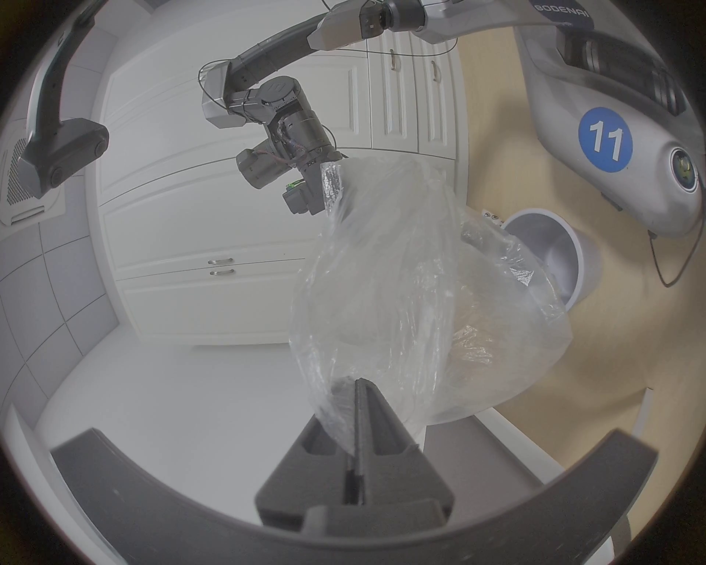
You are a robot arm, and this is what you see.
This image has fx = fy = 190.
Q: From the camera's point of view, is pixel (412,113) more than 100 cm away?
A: nope
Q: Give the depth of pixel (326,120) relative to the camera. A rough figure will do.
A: about 53 cm
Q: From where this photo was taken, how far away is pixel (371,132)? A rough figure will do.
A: about 57 cm
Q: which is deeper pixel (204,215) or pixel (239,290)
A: pixel (239,290)
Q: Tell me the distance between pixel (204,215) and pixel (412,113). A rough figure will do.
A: about 87 cm
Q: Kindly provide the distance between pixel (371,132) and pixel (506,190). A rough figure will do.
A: about 52 cm
